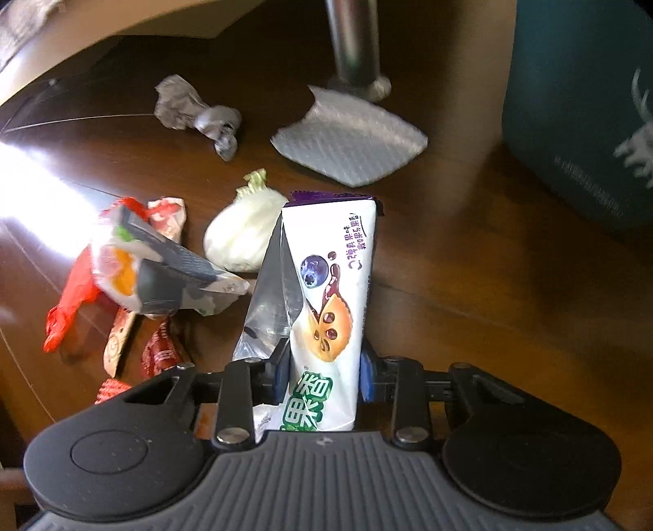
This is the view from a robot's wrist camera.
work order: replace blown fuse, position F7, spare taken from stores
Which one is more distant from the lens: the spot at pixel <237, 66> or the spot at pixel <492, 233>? The spot at pixel <237, 66> is farther.
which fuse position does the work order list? the work order lists position F7.
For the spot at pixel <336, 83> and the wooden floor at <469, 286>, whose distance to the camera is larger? The spot at pixel <336, 83>.
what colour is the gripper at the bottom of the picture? black and dark grey
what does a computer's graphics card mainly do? it renders the images that get shown on the screen.
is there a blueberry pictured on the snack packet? yes, there is
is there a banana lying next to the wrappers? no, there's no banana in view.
